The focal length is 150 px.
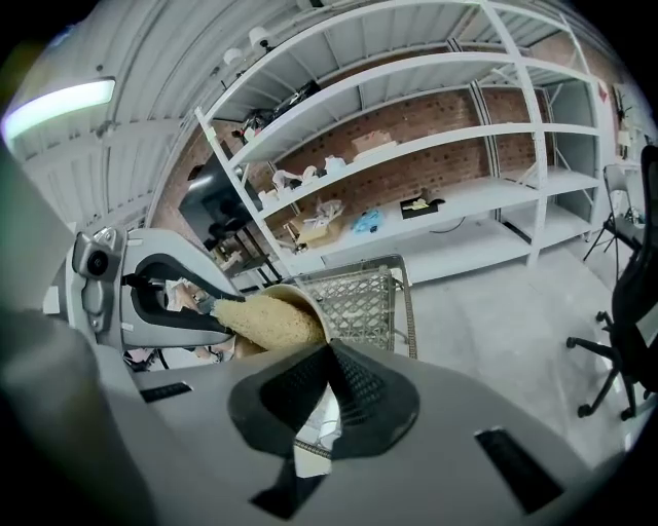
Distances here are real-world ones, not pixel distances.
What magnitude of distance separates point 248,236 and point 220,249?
0.80 metres

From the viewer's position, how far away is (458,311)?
0.80m

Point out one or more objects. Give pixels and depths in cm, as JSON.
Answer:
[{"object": "bowl", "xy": [301, 297], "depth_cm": 12.9}]

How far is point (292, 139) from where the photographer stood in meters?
0.96

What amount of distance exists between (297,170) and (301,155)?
13.7 cm

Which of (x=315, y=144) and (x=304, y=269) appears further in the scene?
(x=304, y=269)

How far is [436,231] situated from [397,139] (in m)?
0.87

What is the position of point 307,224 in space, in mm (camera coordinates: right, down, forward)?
(-167, -268, 1084)

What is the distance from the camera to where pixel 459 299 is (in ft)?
2.80

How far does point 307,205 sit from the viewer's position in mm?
1490

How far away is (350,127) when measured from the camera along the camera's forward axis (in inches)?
39.97

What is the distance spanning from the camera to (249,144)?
0.70m

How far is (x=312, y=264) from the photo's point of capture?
179.6 cm

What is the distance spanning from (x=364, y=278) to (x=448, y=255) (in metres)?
0.87

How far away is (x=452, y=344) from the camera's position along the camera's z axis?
674mm

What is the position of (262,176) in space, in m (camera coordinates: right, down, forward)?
(-0.701, -0.879, 1.395)

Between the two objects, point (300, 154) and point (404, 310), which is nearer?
point (404, 310)

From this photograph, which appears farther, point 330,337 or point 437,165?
point 437,165
